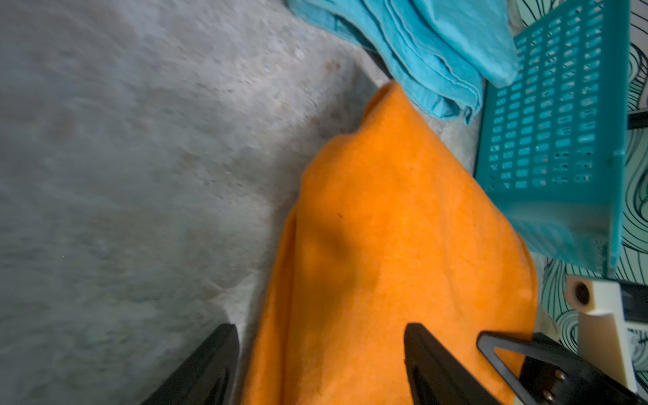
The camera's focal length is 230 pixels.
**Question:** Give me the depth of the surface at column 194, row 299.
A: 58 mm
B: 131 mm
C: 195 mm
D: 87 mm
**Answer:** D

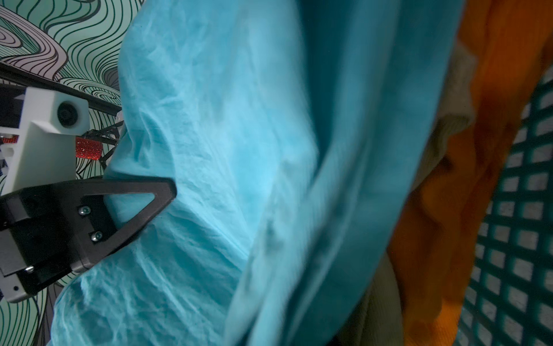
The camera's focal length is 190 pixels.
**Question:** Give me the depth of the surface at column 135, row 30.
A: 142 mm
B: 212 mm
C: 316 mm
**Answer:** A

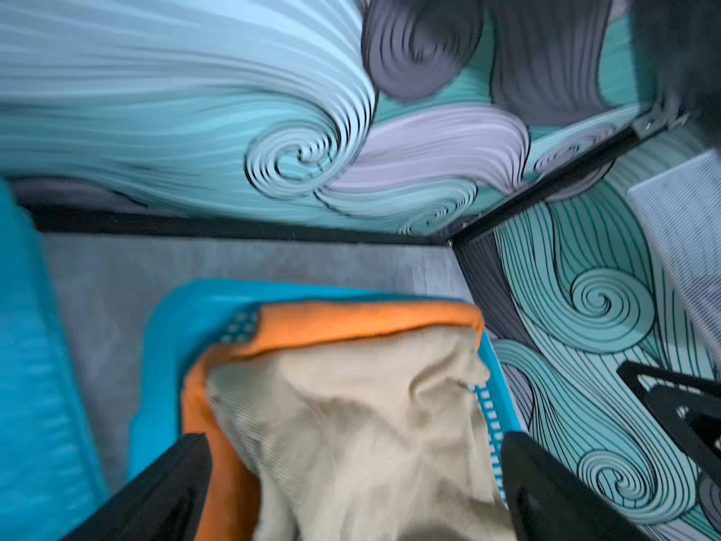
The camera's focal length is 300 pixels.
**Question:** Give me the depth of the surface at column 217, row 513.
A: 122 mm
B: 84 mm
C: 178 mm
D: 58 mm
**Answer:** C

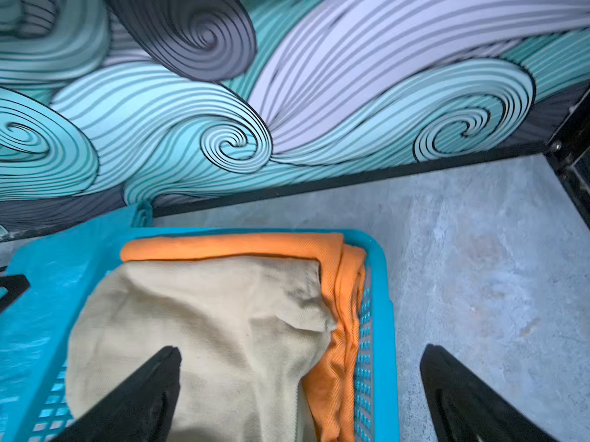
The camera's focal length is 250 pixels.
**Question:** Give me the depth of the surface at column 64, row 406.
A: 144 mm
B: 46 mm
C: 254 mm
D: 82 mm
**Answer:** C

